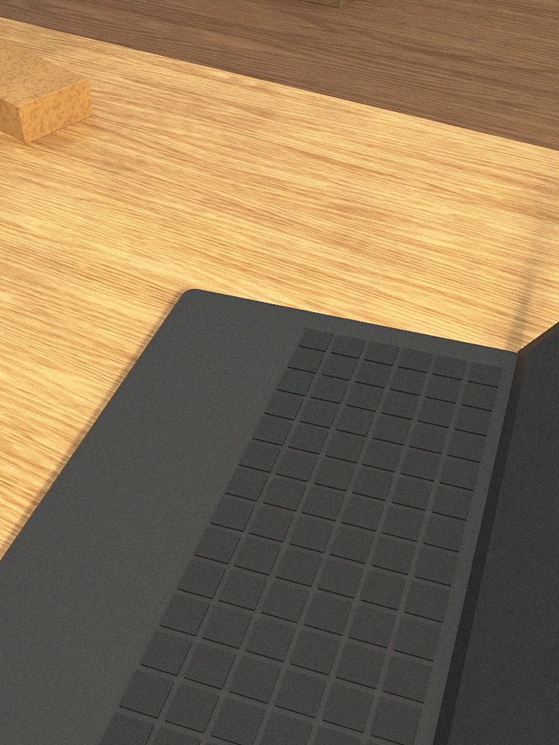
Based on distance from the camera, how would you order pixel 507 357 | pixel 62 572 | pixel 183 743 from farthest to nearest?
pixel 507 357 > pixel 62 572 > pixel 183 743

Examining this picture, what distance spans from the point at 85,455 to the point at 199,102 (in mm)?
414

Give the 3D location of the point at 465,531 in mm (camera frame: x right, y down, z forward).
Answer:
(84, 72, 425)

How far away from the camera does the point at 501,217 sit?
64.5 cm

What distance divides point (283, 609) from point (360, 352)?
0.17 m

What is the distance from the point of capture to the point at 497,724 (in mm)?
324

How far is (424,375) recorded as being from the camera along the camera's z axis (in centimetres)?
50.5

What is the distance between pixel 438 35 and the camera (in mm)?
2426

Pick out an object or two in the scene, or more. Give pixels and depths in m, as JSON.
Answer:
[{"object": "laptop", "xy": [296, 544], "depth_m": 0.419}]

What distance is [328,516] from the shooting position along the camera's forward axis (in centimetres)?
43.1

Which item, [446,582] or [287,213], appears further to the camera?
[287,213]

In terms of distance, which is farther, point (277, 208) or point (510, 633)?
point (277, 208)

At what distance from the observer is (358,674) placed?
0.37 m

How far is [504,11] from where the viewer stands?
8.361ft

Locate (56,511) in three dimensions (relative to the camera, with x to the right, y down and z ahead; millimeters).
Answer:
(-103, 65, 435)

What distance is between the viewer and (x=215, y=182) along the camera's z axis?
682 millimetres

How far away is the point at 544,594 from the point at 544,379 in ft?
0.48
